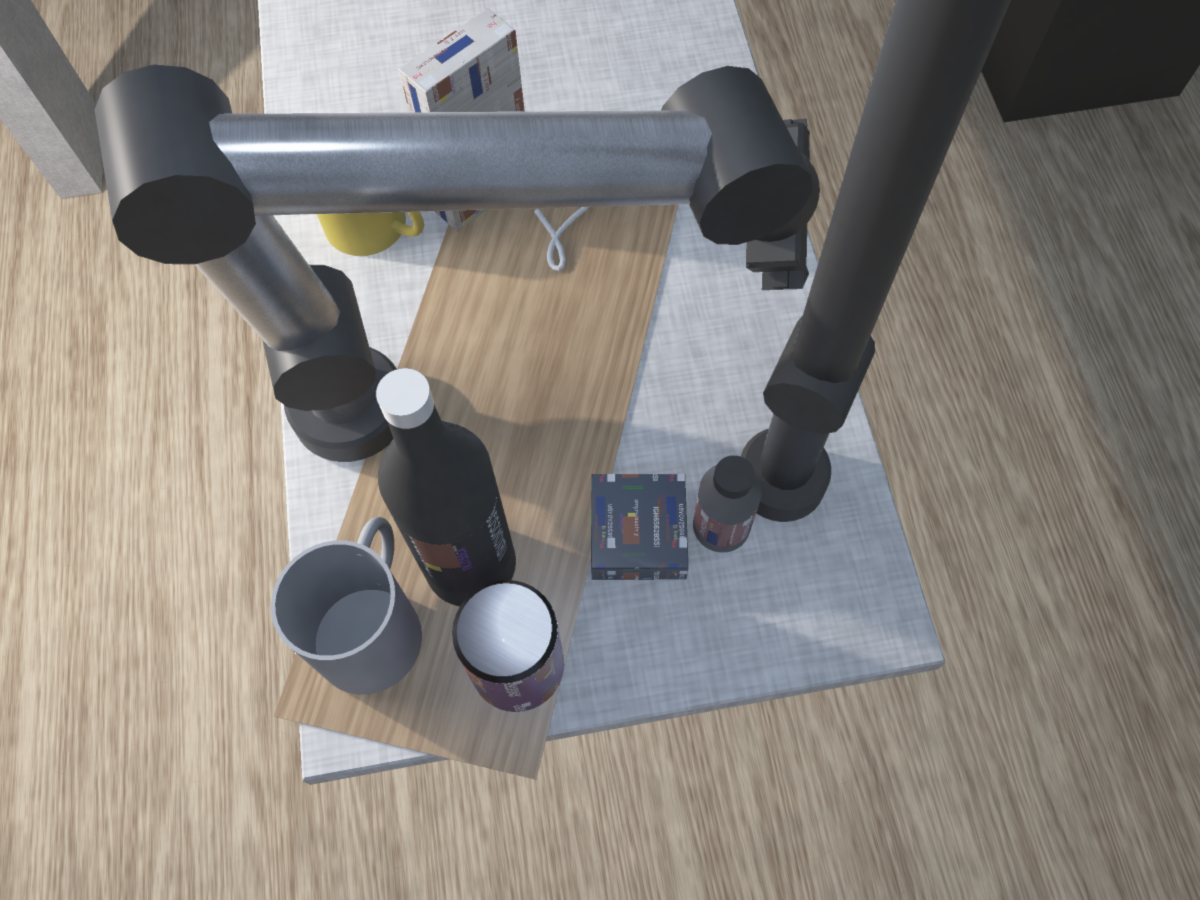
Along the viewing direction, how far away is the can at x=509, y=645? In millimetres, please. 730
Looking at this photo, what's the depth of the bottle at x=441, y=492? In millimetres, please. 668
Which object, pixel x=466, y=310 or pixel x=56, y=835, has more distance to the camera? pixel x=56, y=835
How far do you reckon pixel x=484, y=239 is from the can at x=509, y=645? In millimetres, please. 438
Which one's further back, pixel x=722, y=864 or pixel x=396, y=238? pixel x=722, y=864
